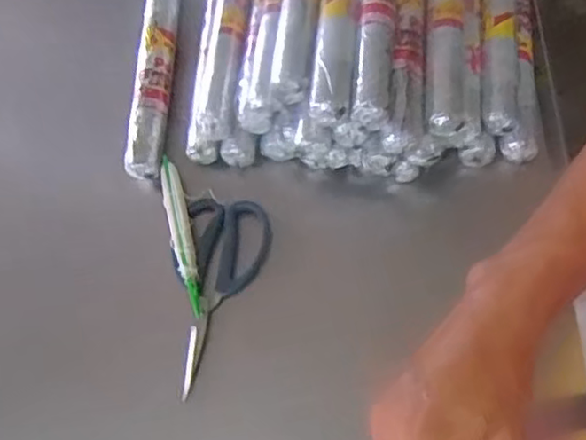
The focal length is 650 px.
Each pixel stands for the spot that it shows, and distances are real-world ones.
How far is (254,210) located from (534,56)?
1.121 ft

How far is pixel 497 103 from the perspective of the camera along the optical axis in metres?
0.614

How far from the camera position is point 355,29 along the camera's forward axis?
0.597 meters

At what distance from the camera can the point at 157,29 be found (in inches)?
28.92

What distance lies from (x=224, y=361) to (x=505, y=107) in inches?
14.17

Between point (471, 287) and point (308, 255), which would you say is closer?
point (471, 287)

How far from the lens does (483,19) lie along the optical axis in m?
0.658

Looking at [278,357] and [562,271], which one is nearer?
[562,271]

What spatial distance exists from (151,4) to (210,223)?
0.931ft

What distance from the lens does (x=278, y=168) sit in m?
0.683

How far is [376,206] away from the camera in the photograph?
0.688 metres

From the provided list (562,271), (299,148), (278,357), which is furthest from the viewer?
(278,357)

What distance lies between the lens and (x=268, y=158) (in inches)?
26.89

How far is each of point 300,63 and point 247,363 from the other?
0.286 m

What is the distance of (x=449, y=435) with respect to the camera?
32.4cm

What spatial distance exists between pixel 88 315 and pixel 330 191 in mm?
298

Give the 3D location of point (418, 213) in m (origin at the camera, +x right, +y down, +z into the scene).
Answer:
(0.140, -0.008, 0.708)

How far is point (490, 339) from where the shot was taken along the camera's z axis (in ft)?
1.119

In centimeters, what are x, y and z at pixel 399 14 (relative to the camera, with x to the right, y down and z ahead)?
(10.6, -20.4, 62.5)

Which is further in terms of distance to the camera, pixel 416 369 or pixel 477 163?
pixel 477 163

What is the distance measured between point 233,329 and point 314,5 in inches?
12.76

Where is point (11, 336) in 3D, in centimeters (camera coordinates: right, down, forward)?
(-28.8, 11.9, 71.1)

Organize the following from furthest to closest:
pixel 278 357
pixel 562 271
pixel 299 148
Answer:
pixel 278 357 > pixel 299 148 > pixel 562 271
